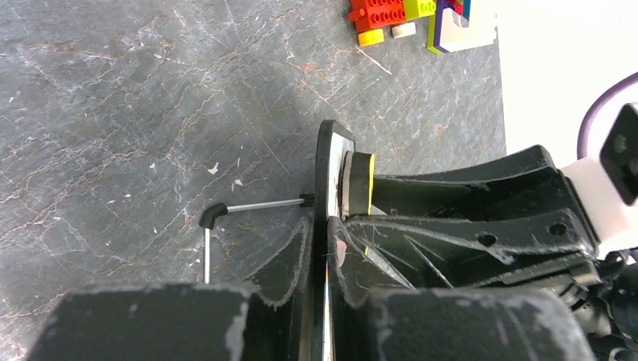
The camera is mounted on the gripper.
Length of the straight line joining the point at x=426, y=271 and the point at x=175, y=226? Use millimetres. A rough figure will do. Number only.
186
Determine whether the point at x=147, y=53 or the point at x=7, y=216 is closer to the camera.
point at x=7, y=216
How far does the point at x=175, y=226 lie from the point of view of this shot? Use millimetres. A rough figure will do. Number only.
249
